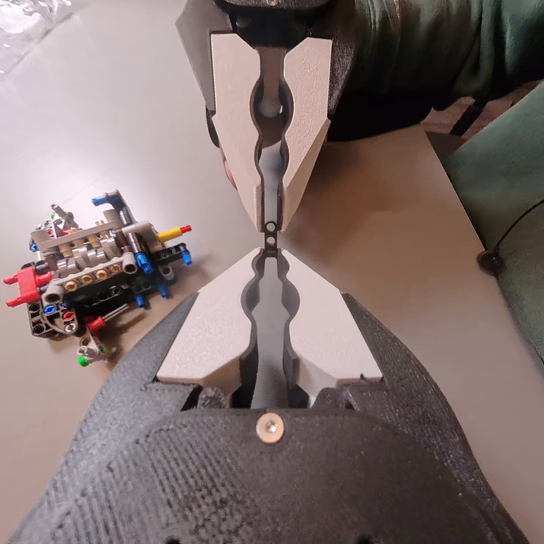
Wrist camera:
Pixel (259, 224) lies at roughly 13.0 cm from the camera.
Looking at pixel (159, 109) and pixel (322, 282), the one further back is pixel (159, 109).
Pixel (326, 173) sits 23.6 cm from the camera.
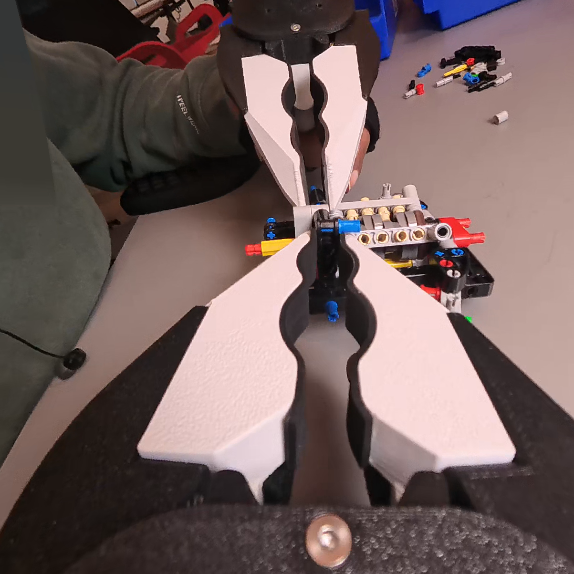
Pixel (485, 57) lies at roughly 34.6 cm from the camera.
Looking at pixel (323, 5) and pixel (398, 149), the one further back is pixel (398, 149).
Pixel (434, 26) sits 47.3 cm from the camera.
